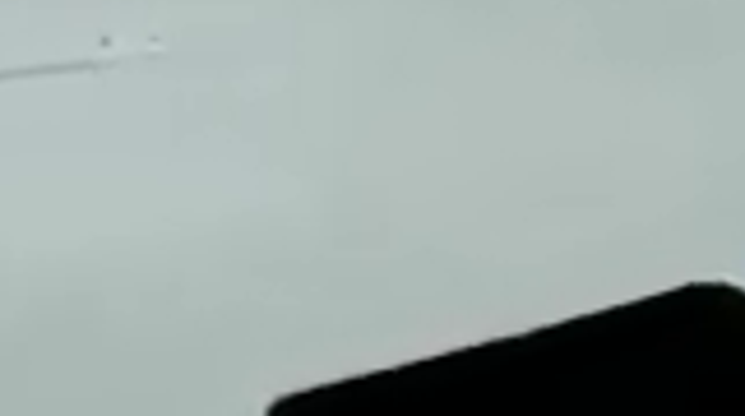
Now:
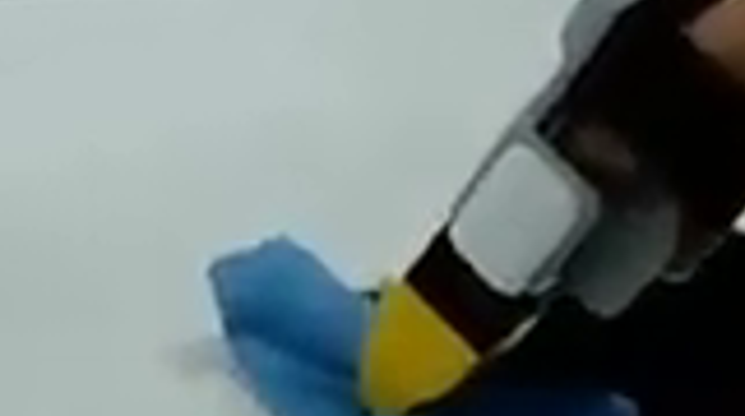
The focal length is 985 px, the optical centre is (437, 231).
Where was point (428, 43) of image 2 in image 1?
[423, 108]
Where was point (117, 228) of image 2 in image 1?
[133, 311]
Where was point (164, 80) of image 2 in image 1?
[168, 158]
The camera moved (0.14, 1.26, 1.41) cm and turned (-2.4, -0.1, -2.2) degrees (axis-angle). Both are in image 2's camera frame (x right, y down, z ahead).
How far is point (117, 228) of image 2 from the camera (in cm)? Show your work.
Same point in image 1: (133, 311)
Lens distortion: too large to triangulate
Depth ≈ 36.5 cm
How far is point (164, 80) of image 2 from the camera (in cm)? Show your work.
Same point in image 1: (168, 158)
Lens distortion: too large to triangulate
Depth ≈ 49.4 cm
